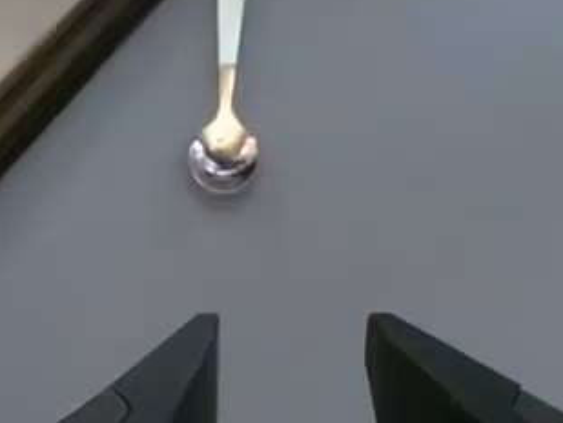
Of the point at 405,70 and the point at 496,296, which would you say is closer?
the point at 496,296

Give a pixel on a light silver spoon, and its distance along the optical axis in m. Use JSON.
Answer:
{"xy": [226, 82], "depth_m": 0.264}

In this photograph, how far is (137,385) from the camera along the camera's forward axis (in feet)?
0.24

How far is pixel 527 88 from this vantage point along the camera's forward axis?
0.920ft

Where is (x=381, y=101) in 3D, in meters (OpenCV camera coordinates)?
(0.044, -0.049, 0.270)

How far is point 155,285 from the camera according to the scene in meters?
0.22

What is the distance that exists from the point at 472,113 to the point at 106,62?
16.7 cm

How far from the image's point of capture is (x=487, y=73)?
282mm

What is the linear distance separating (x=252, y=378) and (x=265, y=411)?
1.2 centimetres

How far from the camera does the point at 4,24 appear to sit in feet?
0.87

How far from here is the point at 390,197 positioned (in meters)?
0.25

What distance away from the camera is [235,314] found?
0.21 metres

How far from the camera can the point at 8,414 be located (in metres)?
0.19

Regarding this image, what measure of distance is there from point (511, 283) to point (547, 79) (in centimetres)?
10.9

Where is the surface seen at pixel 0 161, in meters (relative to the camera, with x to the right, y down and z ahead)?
(-0.114, -0.020, 0.231)

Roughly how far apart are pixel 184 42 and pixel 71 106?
62mm

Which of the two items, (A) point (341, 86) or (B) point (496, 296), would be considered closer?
(B) point (496, 296)

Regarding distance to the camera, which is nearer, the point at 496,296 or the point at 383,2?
the point at 496,296
